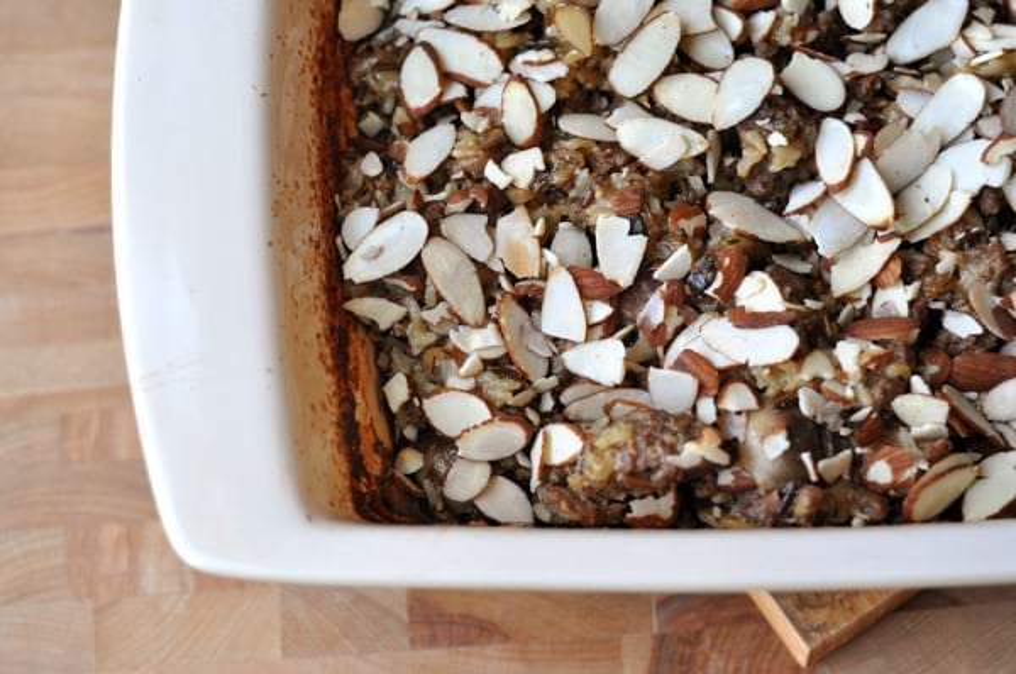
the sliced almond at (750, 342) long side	0.02 m
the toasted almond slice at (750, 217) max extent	0.02 m
